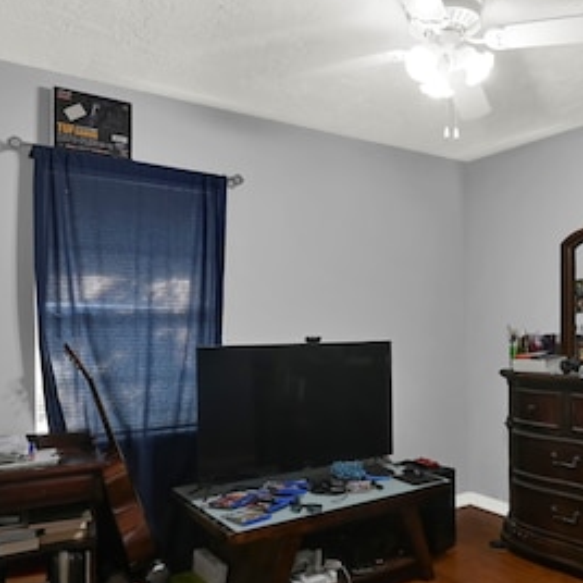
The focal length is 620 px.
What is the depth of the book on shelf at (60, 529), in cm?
249.8
